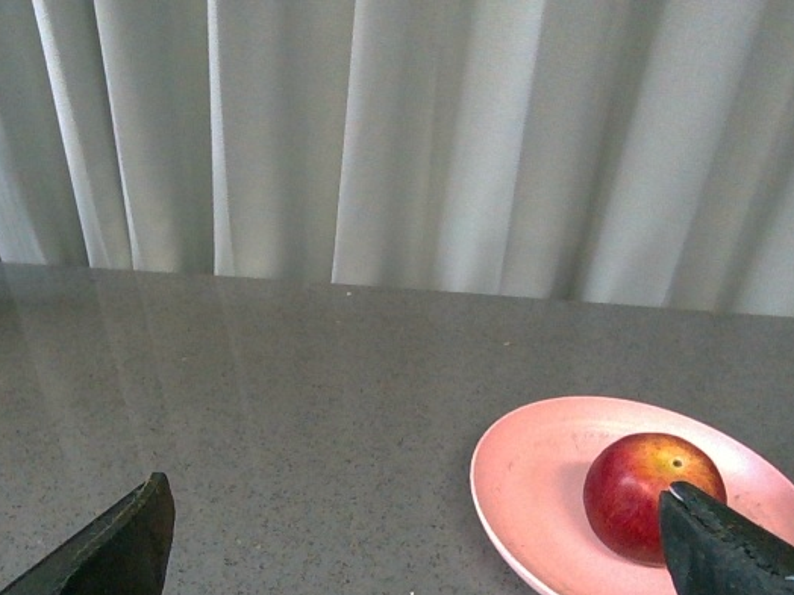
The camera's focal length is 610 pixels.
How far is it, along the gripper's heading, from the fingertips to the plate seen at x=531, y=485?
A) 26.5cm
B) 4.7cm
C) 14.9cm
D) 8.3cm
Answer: A)
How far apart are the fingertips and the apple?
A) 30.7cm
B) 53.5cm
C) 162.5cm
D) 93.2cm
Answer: A)
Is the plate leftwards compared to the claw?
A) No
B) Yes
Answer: A)
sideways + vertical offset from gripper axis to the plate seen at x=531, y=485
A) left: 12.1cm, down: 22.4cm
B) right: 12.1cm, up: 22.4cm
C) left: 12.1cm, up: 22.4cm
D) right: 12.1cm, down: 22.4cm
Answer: D)
